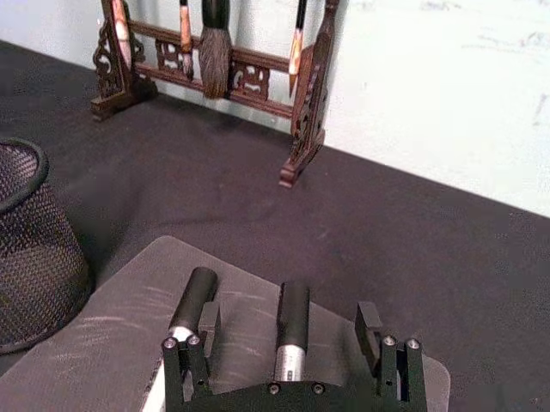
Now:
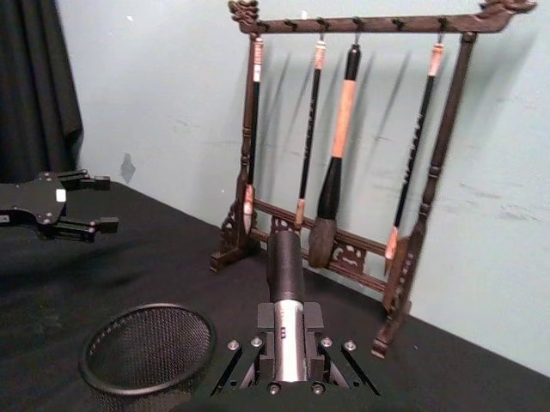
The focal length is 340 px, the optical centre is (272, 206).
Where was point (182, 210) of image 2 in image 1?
[57, 57]
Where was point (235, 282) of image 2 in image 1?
[125, 130]
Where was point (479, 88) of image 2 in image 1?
out of view
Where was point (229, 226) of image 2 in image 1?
[104, 60]
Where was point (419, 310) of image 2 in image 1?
[333, 138]
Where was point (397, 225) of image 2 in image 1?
[300, 27]
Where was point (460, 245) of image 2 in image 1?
[375, 53]
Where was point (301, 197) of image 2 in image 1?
[182, 4]
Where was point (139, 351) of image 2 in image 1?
out of view
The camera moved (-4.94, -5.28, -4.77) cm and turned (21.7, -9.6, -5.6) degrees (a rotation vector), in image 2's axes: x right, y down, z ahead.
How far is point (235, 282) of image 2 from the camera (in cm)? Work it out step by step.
Same point in image 1: (125, 130)
Lens distortion: small
With the camera's turn undone = (125, 130) rotated by (-21.7, 9.6, 5.6) degrees = (192, 251)
Disparity in x = 192 - 235 = -43 px
Pixels from centre = 192 - 272 = -80 px
Depth = (focal length * move right - pixels from centre * move ahead) / disparity = (340 * (-4.94) - (-80) * (-4.77)) / (-43) = (-1679.6 - 381.6) / (-43) = -2061.2 / (-43) = 47.9 cm
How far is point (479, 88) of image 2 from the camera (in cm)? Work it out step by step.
Same point in image 1: out of view, so can't triangulate
Depth by eye ≈ 34.1 cm
